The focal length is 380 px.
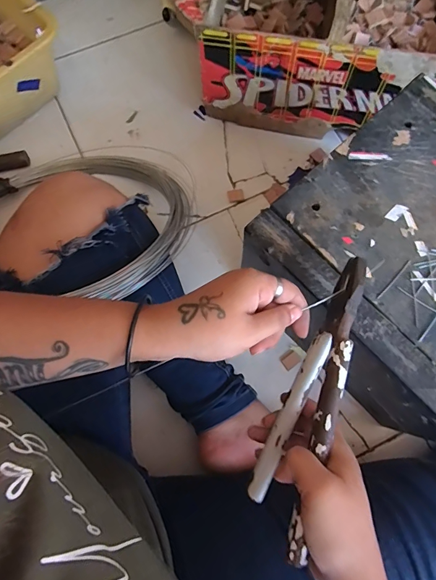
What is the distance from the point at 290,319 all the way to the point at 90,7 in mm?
766

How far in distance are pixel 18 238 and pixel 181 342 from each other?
0.27 meters

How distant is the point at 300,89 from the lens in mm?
534

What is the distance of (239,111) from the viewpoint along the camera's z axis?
59.8cm

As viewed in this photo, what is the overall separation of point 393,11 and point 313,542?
0.66 meters

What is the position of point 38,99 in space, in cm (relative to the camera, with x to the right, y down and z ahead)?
(-29.4, -31.4, 61.9)

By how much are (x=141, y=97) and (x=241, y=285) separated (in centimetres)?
53.0

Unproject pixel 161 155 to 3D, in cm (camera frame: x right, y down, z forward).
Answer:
(-8.7, -21.1, 58.8)

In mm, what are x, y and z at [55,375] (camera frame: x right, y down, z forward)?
(-117, 62, 278)

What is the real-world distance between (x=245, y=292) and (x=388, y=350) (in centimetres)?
15.4

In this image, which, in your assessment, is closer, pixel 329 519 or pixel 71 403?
pixel 329 519

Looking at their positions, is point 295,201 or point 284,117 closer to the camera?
point 295,201

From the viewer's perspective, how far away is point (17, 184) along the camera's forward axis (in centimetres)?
58.4

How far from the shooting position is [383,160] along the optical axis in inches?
14.96

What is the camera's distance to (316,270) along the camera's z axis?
0.35 m

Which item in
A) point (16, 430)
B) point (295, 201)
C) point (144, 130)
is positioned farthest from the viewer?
point (144, 130)

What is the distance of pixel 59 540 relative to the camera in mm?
186

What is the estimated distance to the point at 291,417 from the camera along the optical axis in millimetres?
312

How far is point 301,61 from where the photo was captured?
0.49m

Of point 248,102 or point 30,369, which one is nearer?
point 30,369

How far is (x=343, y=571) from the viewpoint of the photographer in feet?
0.74

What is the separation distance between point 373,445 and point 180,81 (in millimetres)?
660

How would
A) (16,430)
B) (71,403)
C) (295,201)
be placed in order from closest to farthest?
(16,430)
(71,403)
(295,201)
